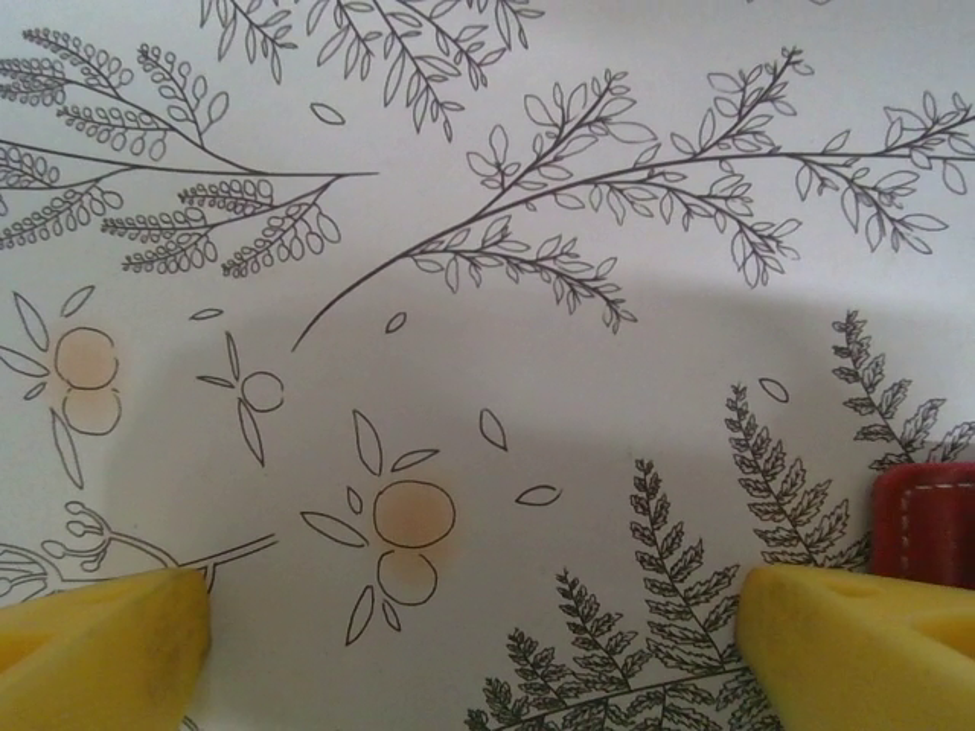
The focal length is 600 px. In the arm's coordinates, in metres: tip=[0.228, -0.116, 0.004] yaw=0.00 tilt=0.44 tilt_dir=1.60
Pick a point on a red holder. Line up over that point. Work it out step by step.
Red holder: pixel (922, 501)
Going straight down, the gripper lands at: (504, 583)
Gap right in the image ~ 0.059 m
Gap up in the image ~ 0.014 m
Image right, in the arm's axes = (cos(yaw), sin(yaw)) = (cos(0.00), sin(0.00)) = (1.000, 0.000)
Image up, in the arm's axes = (-sin(yaw), cos(yaw)) = (0.000, 1.000)
Move = gap right * image right + gap up * image up = 0.059 * (1.000, 0.000) + 0.014 * (0.000, 1.000) = (0.059, 0.014) m
Goal = tip + move = (0.228, -0.116) + (0.059, 0.014) = (0.287, -0.102) m
Length of the move = sqrt(0.059**2 + 0.014**2) = 0.061 m
Lined up to begin with (within 0.02 m)? 0.061 >= 0.02, so no
